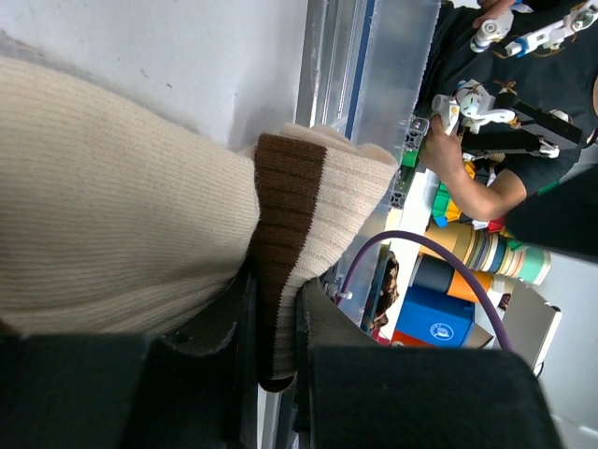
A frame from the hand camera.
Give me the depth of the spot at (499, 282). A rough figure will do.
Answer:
87 in
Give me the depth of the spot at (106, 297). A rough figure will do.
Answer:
3 in
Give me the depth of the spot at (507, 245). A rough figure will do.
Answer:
85 in
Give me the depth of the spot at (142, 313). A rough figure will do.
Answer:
3 in
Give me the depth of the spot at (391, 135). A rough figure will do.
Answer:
18 in
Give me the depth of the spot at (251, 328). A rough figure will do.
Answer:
3 in
